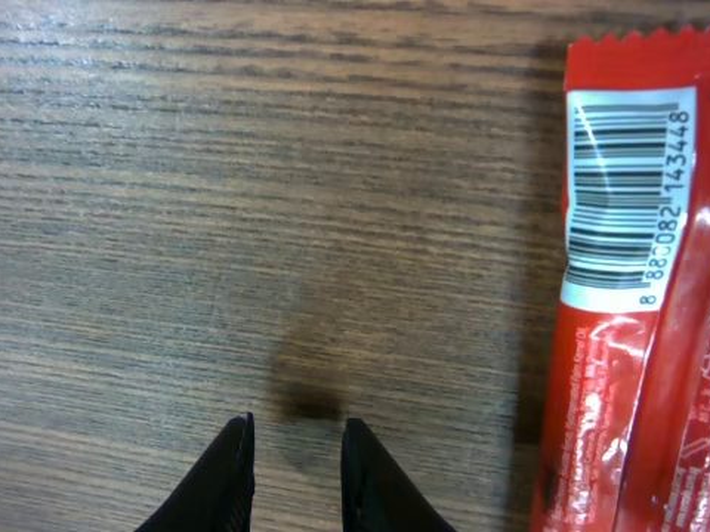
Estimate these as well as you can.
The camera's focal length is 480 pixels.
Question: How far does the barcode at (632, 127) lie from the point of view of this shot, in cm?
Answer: The camera is 6.7 centimetres from the barcode at (632, 127).

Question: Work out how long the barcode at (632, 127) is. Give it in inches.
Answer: Roughly 1.3 inches at its longest.

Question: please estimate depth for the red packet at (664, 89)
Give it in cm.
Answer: The depth is 6.6 centimetres.

